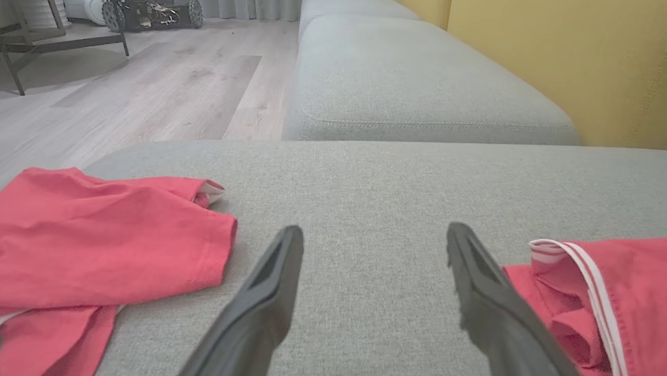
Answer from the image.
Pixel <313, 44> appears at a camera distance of 42.1 in.
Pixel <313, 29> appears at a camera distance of 50.2 in.
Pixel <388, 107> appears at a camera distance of 25.7 in.
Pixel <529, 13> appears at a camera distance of 36.0 in.
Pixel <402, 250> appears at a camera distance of 11.1 in.
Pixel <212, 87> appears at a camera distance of 71.3 in.
